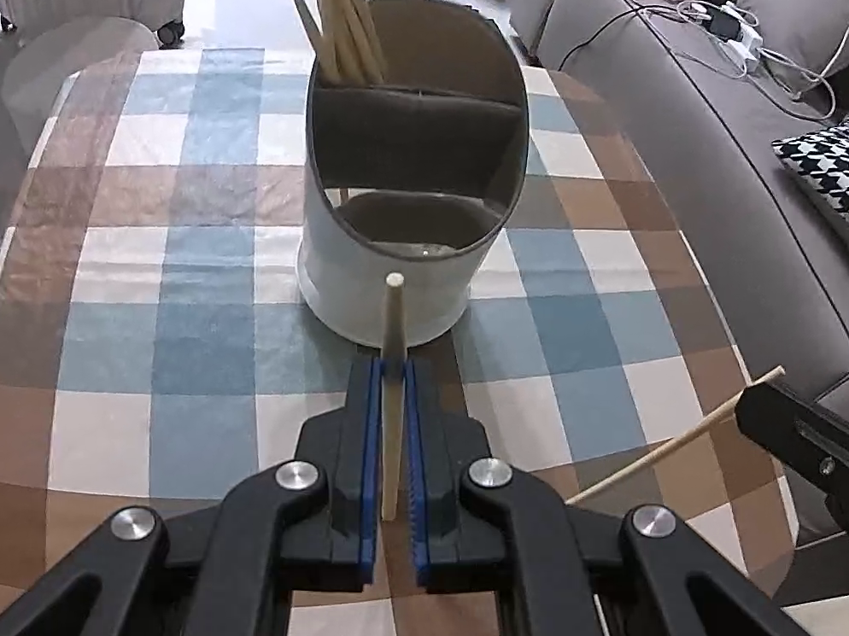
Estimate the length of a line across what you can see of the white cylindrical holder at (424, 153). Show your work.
Actual span ≈ 10.8 cm
Opposite edges: (307, 166), (522, 179)
Span in pixels = √((522 - 307)² + (179 - 166)²) = 215 px
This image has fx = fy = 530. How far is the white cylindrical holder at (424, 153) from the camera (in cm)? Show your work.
Distance from the camera = focal length × actual span / span in pixels = 530 × 10.8 / 215 = 26.6 cm
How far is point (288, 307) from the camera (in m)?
0.335
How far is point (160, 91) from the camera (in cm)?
43.8
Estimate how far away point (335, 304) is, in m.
0.299
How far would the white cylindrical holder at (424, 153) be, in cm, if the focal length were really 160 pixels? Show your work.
Distance from the camera = focal length × actual span / span in pixels = 160 × 10.8 / 215 = 8.0 cm
